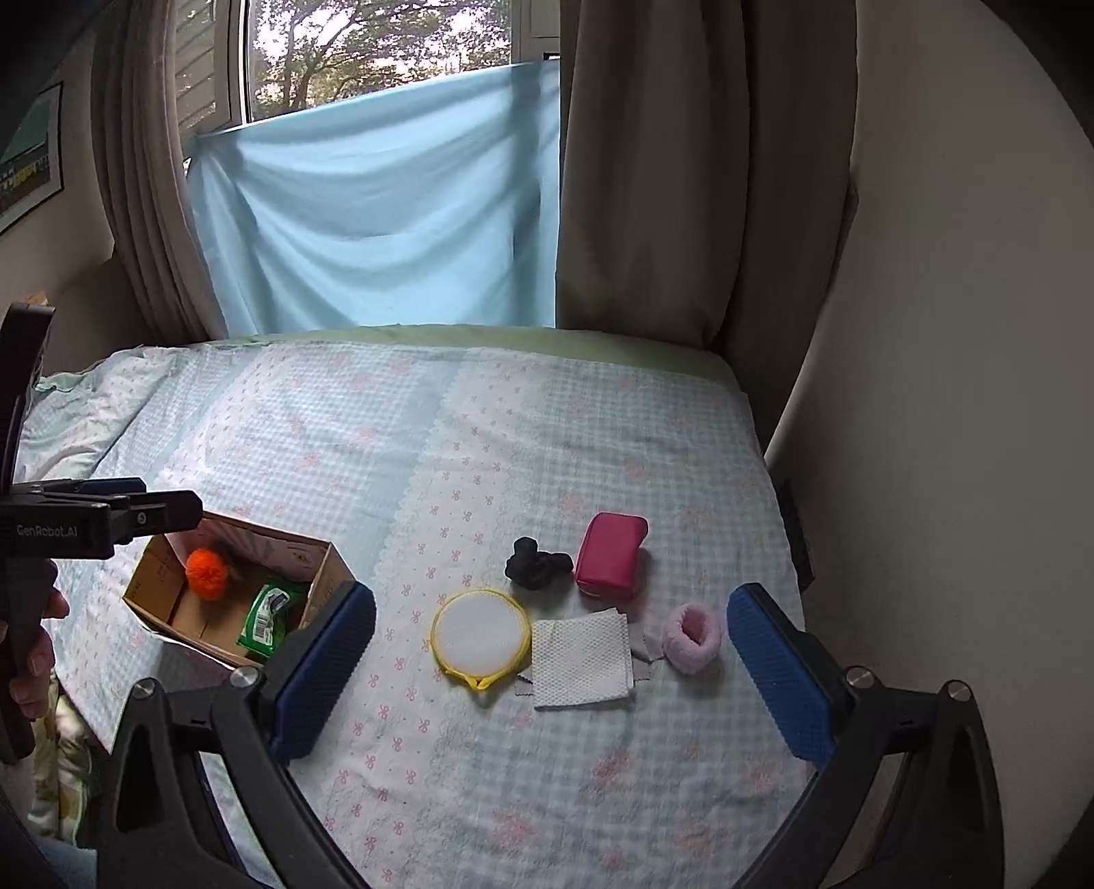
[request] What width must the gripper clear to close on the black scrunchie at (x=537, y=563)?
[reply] about 6.0 cm
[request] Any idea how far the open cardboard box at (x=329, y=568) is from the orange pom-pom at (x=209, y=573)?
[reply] about 21.3 cm
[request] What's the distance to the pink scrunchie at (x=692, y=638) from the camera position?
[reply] about 40.2 cm
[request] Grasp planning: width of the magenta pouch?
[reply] about 7.1 cm
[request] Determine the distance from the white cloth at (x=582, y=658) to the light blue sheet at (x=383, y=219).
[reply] about 112.5 cm
